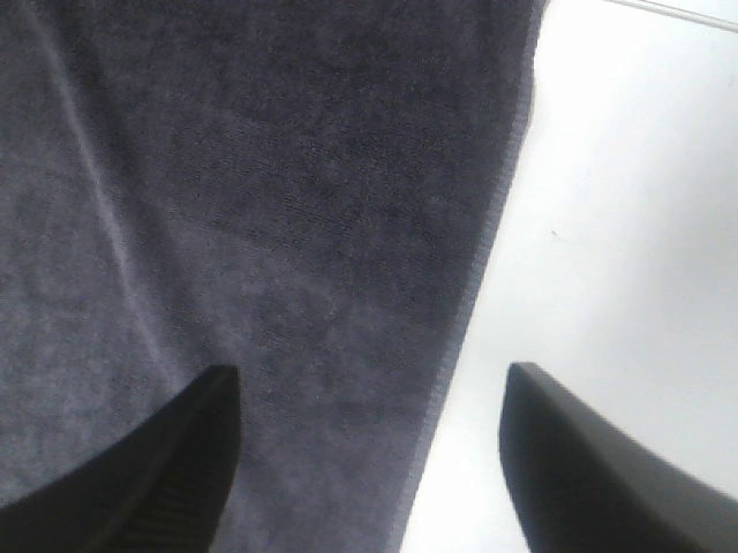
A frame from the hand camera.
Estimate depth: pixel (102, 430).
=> 24.7 centimetres
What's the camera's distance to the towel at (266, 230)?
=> 23.1 centimetres
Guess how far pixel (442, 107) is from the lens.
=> 21.8 centimetres
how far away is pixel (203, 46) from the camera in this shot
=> 23.5 centimetres
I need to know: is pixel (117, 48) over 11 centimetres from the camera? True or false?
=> true
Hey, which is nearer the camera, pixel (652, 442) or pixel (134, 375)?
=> pixel (652, 442)
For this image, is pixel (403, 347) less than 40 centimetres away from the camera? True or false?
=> true
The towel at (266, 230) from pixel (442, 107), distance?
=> 8.4 centimetres
